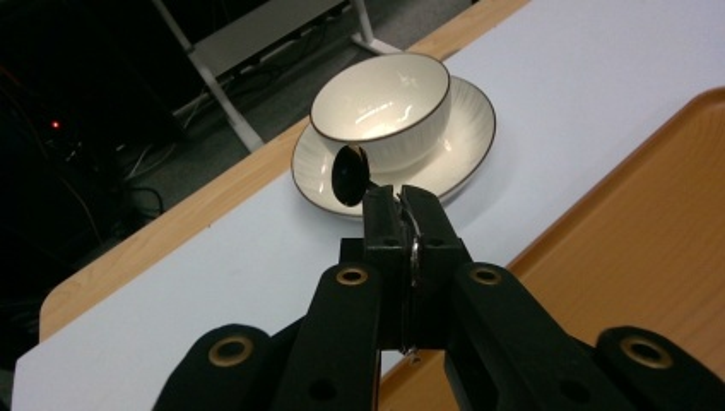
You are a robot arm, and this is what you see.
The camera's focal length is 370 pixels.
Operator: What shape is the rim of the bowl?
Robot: The rim of the bowl is round.
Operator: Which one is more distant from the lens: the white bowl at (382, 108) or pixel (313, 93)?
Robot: pixel (313, 93)
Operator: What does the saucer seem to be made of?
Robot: Glazed ceramic
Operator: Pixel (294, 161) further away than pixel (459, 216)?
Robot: yes
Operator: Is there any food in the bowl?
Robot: No, it's empty.
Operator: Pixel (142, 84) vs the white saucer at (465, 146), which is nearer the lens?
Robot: white saucer at (465, 146)
